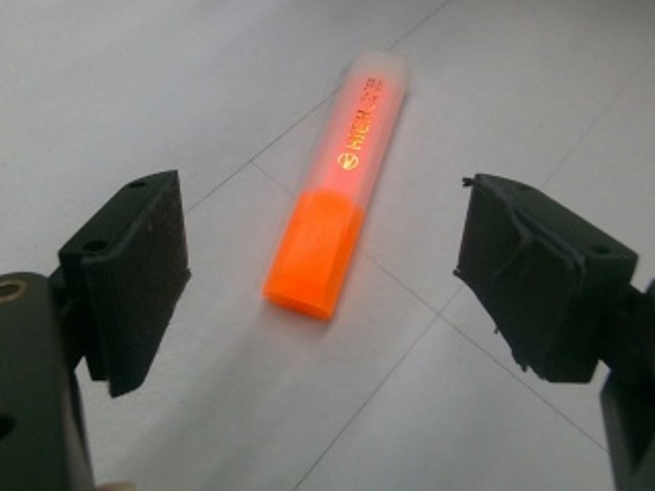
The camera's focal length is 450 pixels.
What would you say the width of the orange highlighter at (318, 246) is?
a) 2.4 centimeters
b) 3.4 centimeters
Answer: a
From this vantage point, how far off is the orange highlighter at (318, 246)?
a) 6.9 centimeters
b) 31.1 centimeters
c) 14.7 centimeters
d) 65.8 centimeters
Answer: c
